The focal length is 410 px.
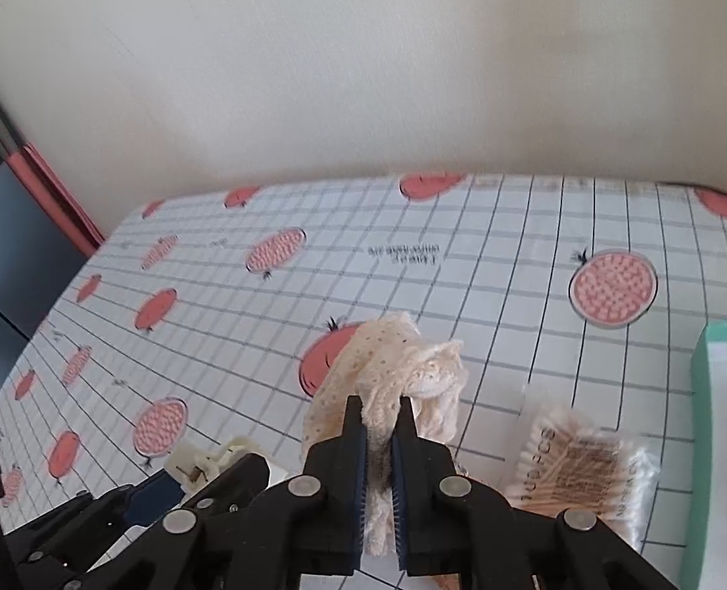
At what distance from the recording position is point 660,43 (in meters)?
0.233

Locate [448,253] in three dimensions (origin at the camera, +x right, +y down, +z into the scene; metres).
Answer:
(0.069, -0.034, 0.324)

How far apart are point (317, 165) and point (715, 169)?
1.628 ft

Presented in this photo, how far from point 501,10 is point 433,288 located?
26.9 cm

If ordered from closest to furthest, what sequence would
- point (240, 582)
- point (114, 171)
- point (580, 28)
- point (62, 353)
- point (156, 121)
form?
1. point (240, 582)
2. point (580, 28)
3. point (62, 353)
4. point (156, 121)
5. point (114, 171)

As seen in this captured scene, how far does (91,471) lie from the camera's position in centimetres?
30.9

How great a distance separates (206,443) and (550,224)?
0.327m

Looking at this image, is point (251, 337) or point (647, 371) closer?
point (647, 371)

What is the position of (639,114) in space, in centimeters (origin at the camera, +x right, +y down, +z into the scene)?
(26.2, -17.2, 29.3)

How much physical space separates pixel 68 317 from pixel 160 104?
0.390m

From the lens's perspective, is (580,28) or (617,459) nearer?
(617,459)

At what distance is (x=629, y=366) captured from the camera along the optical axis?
0.205 meters

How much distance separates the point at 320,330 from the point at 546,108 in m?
0.304

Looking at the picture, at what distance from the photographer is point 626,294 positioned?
23.5cm

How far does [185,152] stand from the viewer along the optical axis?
2.123ft

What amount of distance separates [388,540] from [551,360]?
16.9 cm

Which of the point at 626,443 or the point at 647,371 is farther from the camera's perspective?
the point at 647,371

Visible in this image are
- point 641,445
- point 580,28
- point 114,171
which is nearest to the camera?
point 641,445

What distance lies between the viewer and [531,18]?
285mm

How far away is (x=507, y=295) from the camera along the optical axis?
276 mm

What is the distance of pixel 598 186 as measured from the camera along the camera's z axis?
12.16 inches

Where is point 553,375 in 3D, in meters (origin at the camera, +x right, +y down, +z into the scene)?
(0.114, 0.049, 0.224)

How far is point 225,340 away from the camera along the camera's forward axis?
1.168 ft
